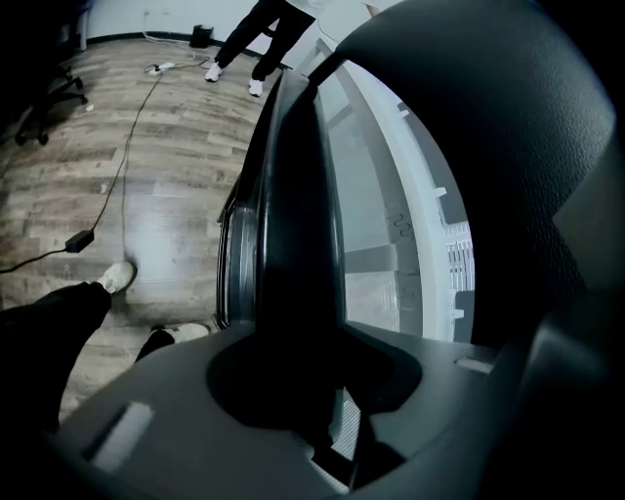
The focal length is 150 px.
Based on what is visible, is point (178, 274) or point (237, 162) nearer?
point (178, 274)

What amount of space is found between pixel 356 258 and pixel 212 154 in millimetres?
943

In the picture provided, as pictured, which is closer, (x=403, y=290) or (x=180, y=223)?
(x=403, y=290)

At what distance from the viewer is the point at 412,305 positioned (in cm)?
19.9

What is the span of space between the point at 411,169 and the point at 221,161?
0.93m

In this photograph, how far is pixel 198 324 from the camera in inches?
20.73

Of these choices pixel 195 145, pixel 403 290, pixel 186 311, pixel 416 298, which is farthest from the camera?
pixel 195 145

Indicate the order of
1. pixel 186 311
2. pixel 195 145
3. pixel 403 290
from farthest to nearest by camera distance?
pixel 195 145 → pixel 186 311 → pixel 403 290

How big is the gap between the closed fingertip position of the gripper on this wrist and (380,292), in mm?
209

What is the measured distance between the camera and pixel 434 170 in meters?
0.54

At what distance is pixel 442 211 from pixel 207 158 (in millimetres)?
1241

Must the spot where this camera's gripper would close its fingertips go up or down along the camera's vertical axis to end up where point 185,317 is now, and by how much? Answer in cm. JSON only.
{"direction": "down", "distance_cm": 25.9}

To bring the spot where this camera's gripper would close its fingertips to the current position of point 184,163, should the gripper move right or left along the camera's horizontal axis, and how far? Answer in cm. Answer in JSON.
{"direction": "left", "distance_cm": 67.7}

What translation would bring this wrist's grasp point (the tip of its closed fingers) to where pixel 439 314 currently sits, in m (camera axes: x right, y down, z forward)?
(0.183, 0.046, 0.054)

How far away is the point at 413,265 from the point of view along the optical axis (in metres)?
0.20

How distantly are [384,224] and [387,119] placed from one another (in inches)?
8.17

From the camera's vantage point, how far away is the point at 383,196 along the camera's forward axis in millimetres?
253

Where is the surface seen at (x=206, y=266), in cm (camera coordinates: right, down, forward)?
(-48.6, 8.7, 60.3)

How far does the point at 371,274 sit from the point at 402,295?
0.08 meters

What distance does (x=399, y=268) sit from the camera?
8.96 inches

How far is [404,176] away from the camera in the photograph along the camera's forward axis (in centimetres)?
20.0

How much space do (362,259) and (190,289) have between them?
70.9 cm

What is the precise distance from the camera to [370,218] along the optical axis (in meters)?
0.29

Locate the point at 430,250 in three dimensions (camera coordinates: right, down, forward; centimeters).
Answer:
(17.7, 0.4, 18.2)

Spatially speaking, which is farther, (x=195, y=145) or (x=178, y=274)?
(x=195, y=145)

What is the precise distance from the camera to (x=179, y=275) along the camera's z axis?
1.701 feet

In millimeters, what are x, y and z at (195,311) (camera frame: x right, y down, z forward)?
(-517, 287, 534)
